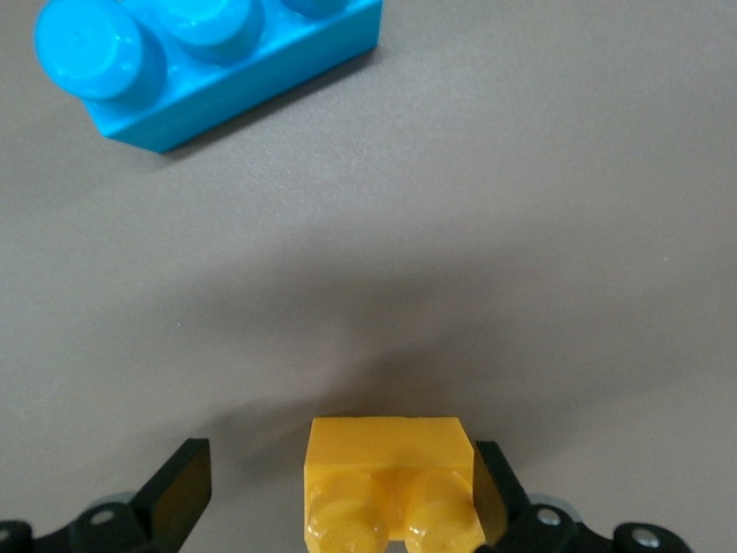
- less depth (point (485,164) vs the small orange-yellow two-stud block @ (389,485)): small orange-yellow two-stud block @ (389,485)
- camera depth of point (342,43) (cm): 14.7
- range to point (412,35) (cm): 16.7
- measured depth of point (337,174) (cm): 17.3
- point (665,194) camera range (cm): 18.2
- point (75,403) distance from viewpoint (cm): 18.1
